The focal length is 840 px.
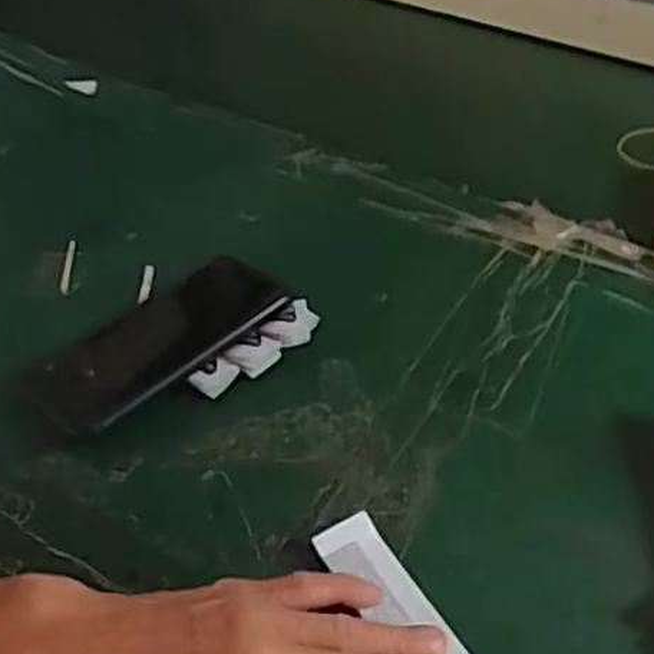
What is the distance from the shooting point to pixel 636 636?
1.270 ft

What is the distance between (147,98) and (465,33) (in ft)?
0.990

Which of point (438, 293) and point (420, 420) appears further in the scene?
point (438, 293)

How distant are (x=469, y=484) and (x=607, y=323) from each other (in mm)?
155

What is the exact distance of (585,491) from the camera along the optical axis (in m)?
0.443

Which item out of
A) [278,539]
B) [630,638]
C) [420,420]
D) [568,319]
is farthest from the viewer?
[568,319]

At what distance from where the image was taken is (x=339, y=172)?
629 mm

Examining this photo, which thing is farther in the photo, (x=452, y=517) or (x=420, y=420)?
(x=420, y=420)

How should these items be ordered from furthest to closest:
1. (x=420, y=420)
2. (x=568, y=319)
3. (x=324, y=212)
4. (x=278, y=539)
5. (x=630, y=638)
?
(x=324, y=212)
(x=568, y=319)
(x=420, y=420)
(x=278, y=539)
(x=630, y=638)

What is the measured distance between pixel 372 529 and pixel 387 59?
587mm

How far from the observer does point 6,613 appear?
0.354 meters

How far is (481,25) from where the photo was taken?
2.502 ft

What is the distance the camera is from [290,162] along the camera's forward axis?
0.634 meters

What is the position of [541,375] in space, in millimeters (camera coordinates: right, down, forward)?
(132, 29, 510)

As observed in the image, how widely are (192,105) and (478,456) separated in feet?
1.280

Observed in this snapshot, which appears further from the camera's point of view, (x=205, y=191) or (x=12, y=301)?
(x=205, y=191)

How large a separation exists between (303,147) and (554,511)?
339mm

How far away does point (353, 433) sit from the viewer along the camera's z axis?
18.97 inches

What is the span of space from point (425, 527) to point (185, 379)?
166 millimetres

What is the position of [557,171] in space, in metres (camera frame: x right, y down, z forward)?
(0.230, -0.155, 0.839)

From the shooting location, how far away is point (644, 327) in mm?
525

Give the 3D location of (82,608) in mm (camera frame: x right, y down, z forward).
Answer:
(-104, 121, 362)

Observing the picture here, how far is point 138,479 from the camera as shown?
0.467 meters
